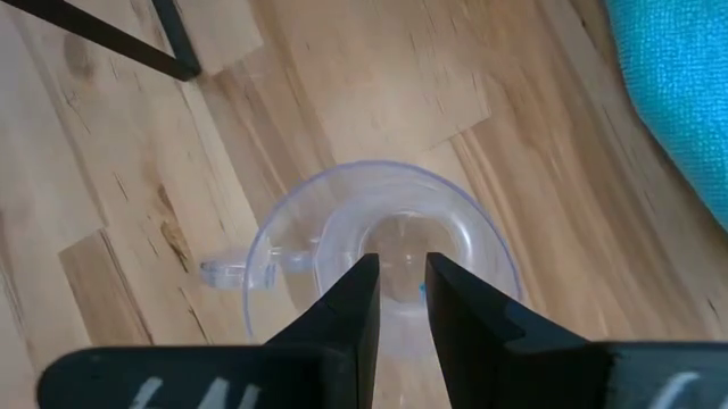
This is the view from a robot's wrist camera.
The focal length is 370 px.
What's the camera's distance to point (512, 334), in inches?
~2.4 inches.

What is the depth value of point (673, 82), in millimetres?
~133 millimetres.

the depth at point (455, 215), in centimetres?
~17.2 centimetres.

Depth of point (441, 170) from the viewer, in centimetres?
~17.2 centimetres.

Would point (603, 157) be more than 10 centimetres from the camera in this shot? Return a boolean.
True

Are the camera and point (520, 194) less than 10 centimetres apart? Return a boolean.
False

